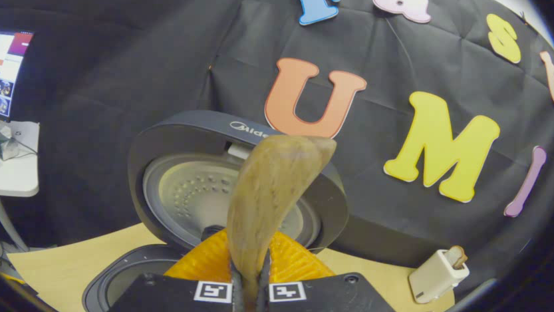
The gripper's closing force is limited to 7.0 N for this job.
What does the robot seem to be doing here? Holding an object near an open appliance
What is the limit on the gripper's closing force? 7.0 N
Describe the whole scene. A gripper with orange fingers holds a smooth, curved, tan-brown object in front of a dark appliance with its lid open. A small white device sits on the wood-coloured surface to the right. Behind them, a black cloth backdrop carries large colourful letters, and part of a white table and a screen show at the left.
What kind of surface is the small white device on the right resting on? It is resting on a light wood-coloured tabletop.
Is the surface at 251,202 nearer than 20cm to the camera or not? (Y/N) Y
